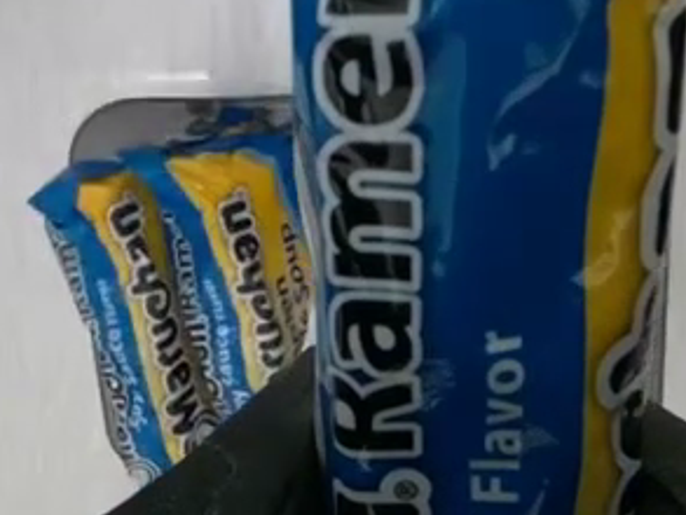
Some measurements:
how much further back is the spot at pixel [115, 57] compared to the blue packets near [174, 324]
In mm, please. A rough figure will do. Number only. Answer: 83
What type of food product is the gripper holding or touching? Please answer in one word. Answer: Ramen
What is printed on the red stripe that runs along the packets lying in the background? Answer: The stripe is yellow, reading "Maruchan".
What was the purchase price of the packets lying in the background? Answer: The photo cannot show that.
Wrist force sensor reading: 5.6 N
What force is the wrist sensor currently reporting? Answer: The wrist sensor is reporting a force of 5.6 N.
